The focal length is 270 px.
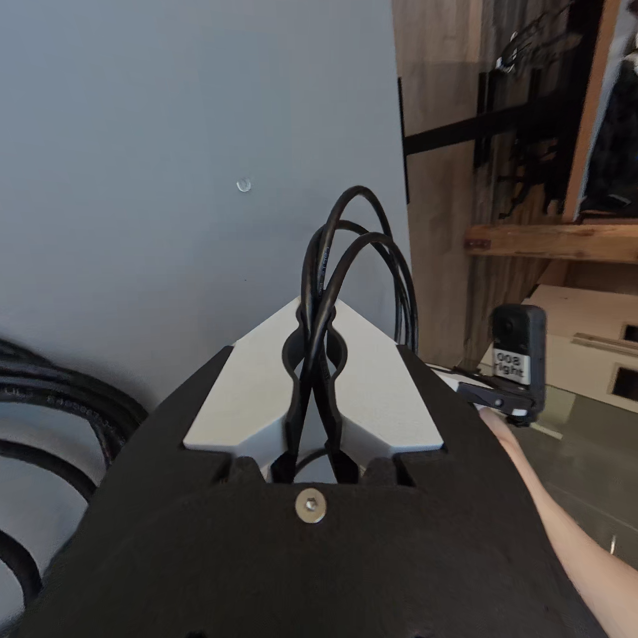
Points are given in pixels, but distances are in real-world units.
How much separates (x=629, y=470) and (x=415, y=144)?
2.49 meters

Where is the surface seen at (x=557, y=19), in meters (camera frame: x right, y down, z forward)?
(1.938, -2.429, 2.173)

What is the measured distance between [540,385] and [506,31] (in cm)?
284.2

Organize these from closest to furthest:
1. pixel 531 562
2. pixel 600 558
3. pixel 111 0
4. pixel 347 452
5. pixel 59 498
pixel 531 562
pixel 347 452
pixel 111 0
pixel 59 498
pixel 600 558

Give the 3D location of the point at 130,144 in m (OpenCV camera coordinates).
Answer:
(-0.086, -0.080, 0.122)

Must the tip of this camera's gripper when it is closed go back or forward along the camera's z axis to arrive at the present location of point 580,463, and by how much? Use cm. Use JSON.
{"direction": "forward", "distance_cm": 171.7}

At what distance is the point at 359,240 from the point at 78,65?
0.14 metres

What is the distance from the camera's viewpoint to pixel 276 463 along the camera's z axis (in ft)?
0.34

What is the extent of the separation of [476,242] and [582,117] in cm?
135.1

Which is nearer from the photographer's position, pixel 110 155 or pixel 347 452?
pixel 347 452

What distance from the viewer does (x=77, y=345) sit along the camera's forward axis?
12.6 cm

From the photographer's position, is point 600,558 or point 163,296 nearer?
point 163,296

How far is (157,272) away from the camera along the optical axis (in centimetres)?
14.1

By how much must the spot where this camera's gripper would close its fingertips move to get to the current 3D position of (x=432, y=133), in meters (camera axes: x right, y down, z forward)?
(0.514, -0.829, 1.063)

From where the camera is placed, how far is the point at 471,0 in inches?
59.50

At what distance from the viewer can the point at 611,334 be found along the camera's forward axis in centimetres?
344.6

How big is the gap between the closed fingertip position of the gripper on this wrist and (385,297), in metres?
0.15

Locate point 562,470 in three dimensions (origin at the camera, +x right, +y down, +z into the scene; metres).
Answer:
(1.690, 1.050, 1.856)

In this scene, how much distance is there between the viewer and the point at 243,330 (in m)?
0.18

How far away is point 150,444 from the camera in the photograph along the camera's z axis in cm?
6.5

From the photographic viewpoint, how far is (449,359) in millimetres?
2681

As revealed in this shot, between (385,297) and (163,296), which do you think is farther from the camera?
(385,297)

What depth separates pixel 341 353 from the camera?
0.10 metres

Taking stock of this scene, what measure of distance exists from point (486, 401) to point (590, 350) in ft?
14.07

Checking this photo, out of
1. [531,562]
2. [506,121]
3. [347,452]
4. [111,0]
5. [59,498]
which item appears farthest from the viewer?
[506,121]

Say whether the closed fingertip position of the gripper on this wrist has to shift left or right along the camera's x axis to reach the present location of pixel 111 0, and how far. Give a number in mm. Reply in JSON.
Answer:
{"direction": "left", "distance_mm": 83}

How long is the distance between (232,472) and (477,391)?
22.4cm
